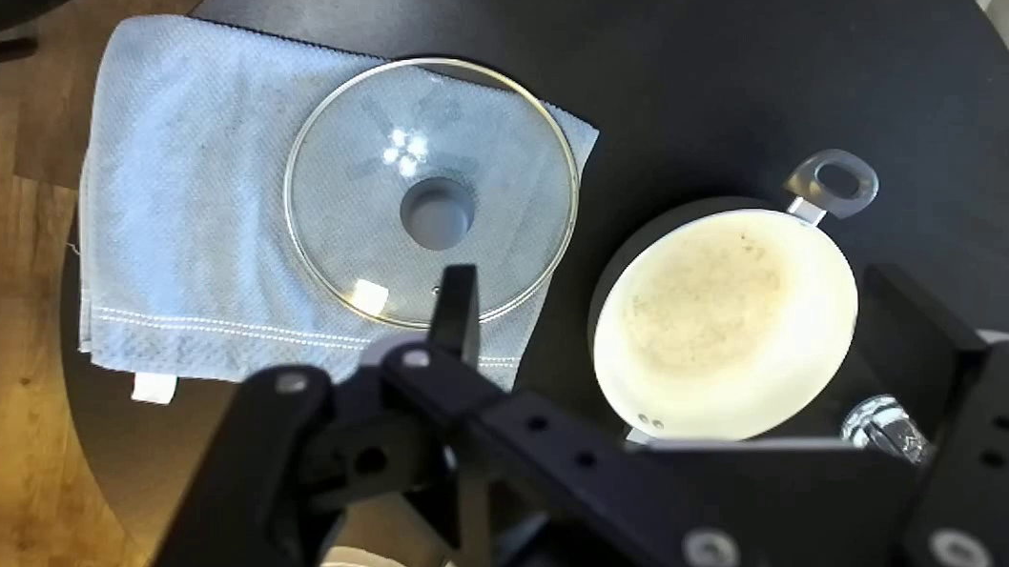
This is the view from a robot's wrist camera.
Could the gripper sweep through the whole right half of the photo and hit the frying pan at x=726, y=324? yes
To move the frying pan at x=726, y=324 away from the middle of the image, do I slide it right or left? right
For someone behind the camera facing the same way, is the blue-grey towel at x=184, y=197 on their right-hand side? no
